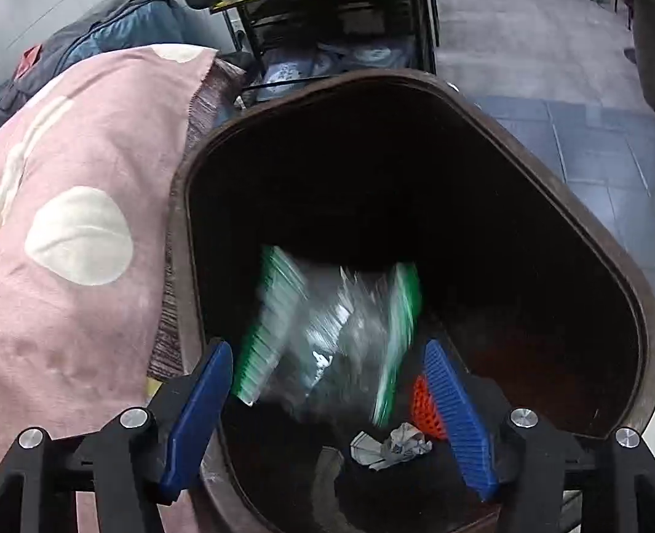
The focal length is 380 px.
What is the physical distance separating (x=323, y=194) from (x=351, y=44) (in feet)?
1.59

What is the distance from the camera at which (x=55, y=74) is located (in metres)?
0.65

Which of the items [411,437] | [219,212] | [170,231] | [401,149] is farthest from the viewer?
[411,437]

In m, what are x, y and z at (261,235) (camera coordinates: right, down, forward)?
(-0.058, -0.027, 0.326)

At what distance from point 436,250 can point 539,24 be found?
2481 millimetres

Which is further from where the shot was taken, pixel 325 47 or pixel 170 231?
pixel 325 47

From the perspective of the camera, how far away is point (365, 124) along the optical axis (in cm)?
29.0

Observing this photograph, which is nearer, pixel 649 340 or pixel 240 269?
pixel 649 340

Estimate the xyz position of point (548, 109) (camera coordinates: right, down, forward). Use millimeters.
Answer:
(858, -601, 1196)

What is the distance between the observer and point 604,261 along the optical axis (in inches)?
5.66

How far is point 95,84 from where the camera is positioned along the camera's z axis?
0.927 feet

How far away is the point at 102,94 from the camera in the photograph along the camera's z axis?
264 millimetres

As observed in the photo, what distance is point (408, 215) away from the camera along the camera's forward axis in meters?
0.36

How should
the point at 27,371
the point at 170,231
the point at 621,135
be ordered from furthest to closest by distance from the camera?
the point at 621,135 → the point at 170,231 → the point at 27,371

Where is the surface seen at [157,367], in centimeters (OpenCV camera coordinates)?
(-8.4, 5.1, 17.0)

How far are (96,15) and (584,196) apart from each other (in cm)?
152.7

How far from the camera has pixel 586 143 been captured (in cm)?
104.3

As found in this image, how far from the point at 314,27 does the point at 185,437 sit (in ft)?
2.51

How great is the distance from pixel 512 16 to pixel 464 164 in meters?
2.64

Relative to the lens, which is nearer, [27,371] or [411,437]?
[27,371]

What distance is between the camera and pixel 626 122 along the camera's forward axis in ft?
3.47

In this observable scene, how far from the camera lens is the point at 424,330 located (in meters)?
0.46

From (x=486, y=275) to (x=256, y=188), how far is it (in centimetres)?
19.9
